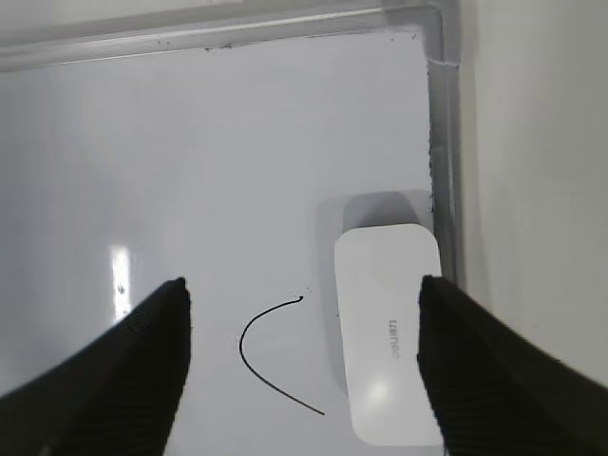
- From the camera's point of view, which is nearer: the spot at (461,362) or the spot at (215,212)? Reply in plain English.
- The spot at (461,362) is closest.
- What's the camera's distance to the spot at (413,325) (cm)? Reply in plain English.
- The spot at (413,325) sits about 30.0cm away.
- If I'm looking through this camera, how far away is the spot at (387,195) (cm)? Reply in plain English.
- The spot at (387,195) sits about 30.2cm away.
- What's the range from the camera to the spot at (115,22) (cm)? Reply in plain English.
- The spot at (115,22) sits about 33.0cm away.
